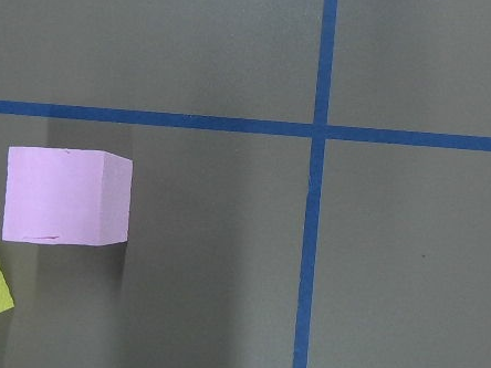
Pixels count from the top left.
Q: Edge to edge, how wide is the light pink block? (Unit: centimetres) Leave out the unit.
A: 8.1
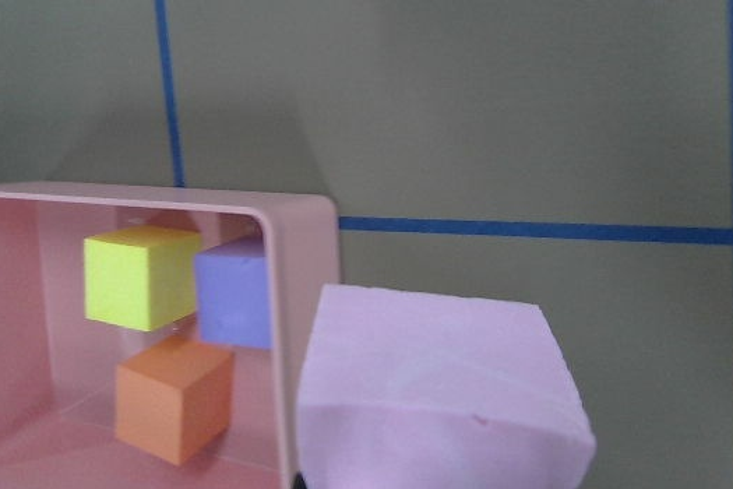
Q: Edge to edge, how wide is the orange block located at (x=173, y=387)? (Unit: centimetres) Leave out the unit.
A: 8.3
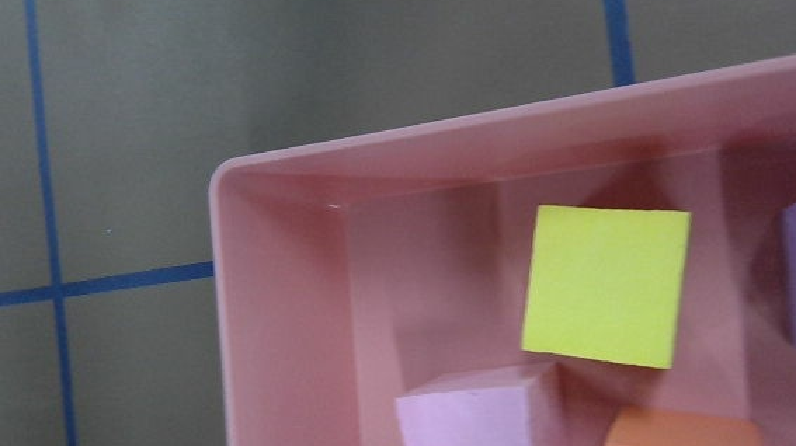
Q: Edge to edge, how wide is the yellow block located at (x=607, y=267)? (Unit: centimetres) Leave out the unit.
A: 6.0
